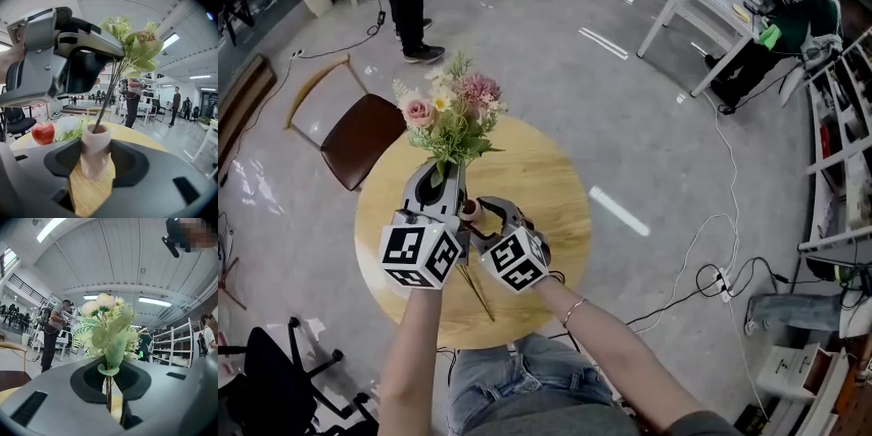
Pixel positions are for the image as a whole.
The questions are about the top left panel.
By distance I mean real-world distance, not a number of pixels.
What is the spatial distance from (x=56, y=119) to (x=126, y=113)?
2.722 metres

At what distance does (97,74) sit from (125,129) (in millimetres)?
319

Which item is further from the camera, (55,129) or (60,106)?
(60,106)

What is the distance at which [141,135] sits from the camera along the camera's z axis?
1.009 ft

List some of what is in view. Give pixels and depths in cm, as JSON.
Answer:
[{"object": "vase", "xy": [95, 149], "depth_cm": 6.3}]

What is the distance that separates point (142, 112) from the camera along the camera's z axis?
10.142ft

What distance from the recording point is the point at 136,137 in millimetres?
286

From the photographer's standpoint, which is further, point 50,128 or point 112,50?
point 50,128

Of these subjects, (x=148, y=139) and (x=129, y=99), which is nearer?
(x=148, y=139)

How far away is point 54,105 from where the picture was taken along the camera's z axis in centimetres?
207.0

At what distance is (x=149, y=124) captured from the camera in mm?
2222

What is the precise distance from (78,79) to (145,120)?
2321 millimetres

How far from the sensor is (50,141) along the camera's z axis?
5.37 inches

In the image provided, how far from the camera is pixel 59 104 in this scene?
2401mm

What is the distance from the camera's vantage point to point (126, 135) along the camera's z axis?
0.979 feet

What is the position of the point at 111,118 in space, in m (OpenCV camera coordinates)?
(0.097, 0.366, 2.569)

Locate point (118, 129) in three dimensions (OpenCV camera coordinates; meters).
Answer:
(0.051, 0.110, 0.338)
